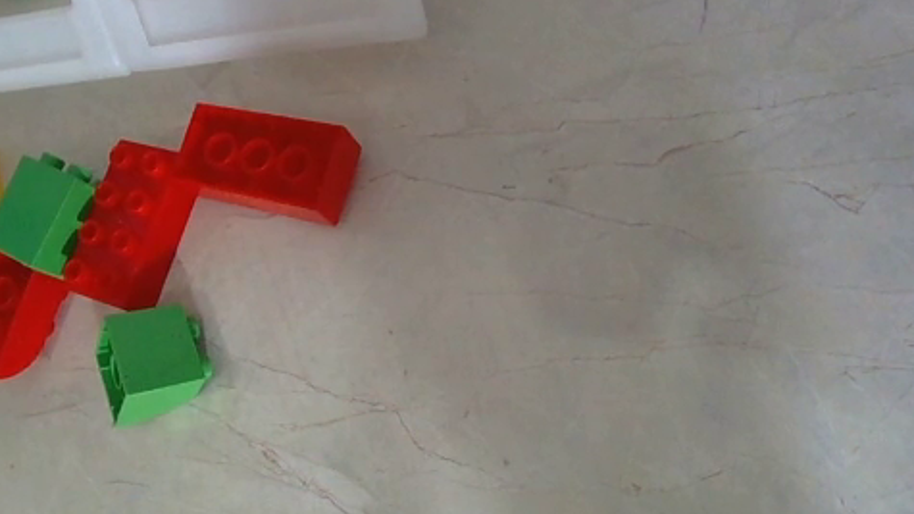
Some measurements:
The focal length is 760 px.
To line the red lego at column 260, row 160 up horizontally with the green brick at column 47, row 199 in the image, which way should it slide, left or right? left
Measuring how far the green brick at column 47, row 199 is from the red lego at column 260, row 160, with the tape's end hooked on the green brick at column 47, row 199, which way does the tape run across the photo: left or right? right
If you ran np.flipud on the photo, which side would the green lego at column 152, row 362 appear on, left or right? left
